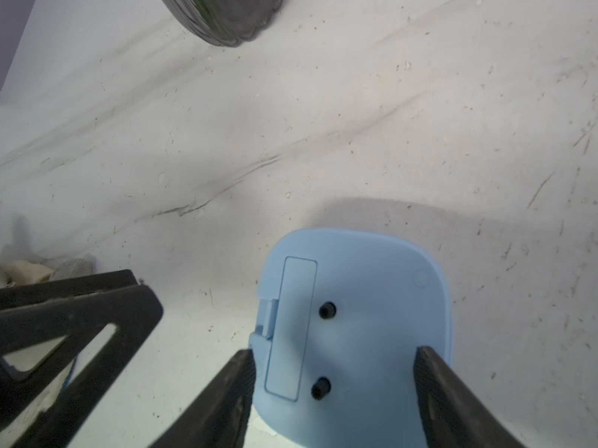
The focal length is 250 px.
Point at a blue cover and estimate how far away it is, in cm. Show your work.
Position in the image: (370, 273)
Edges: (252, 333), (451, 348)
Apparent span = sqrt((451 - 252)**2 + (348 - 333)**2) = 200 px
Real span ~ 9.0 cm
Distance = focal length * real span / apparent span = 250 * 9.0 / 200 = 11.2 cm
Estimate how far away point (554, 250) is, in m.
0.12
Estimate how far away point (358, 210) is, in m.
0.15
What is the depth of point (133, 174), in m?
0.22
